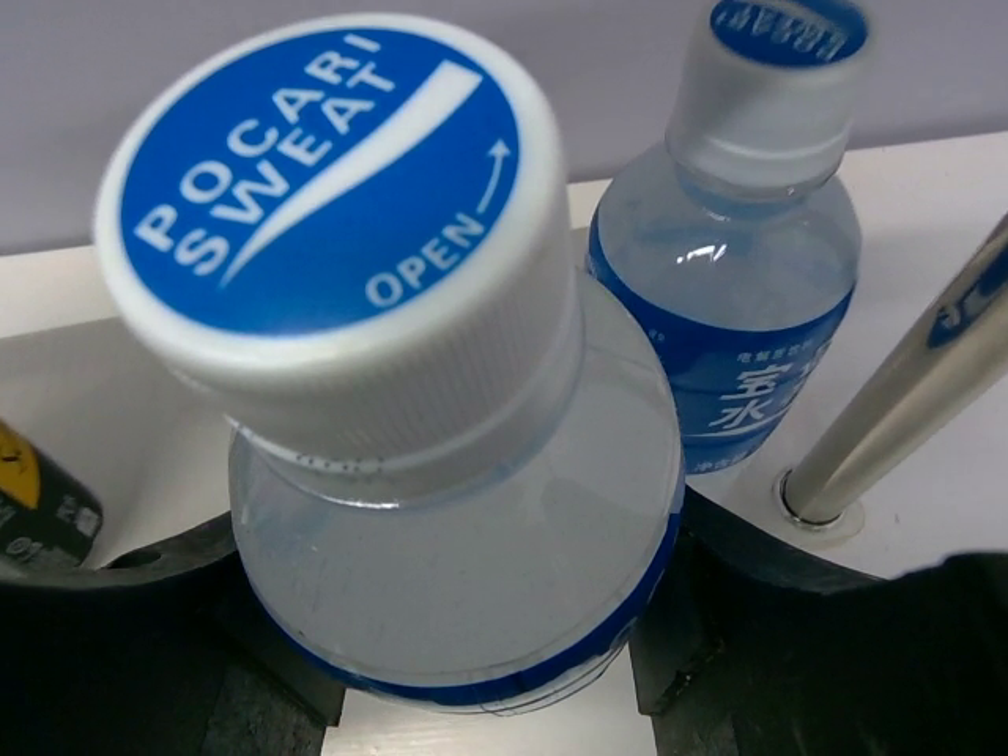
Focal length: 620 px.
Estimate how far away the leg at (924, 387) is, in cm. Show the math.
Physical size ≈ 2.5 cm
Edges: (887, 356), (954, 413)
Size in the image = √((954 - 887)² + (413 - 356)²) = 88 px
Depth = focal length × physical size / size in the image = 620 × 2.5 / 88 = 17.6 cm
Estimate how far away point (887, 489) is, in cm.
33.2
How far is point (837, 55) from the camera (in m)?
0.094
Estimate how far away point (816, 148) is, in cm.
10.4
